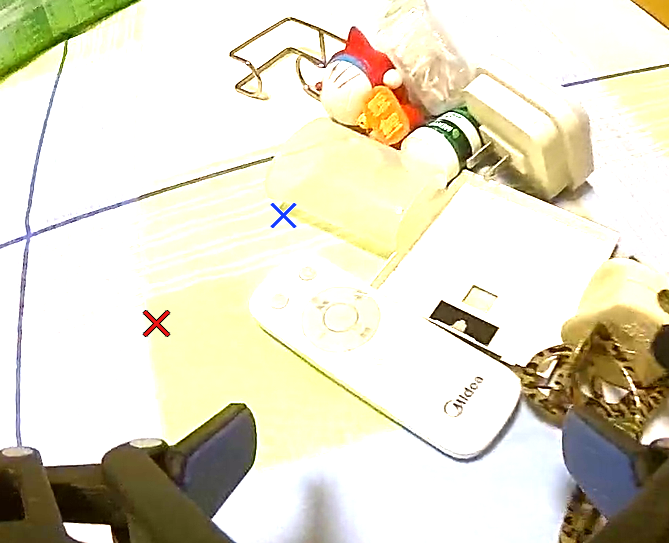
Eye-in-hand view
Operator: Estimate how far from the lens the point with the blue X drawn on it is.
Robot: about 0.299 metres
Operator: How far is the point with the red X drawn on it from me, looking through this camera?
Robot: about 0.268 metres
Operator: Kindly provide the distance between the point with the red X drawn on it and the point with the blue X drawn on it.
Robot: about 0.083 metres
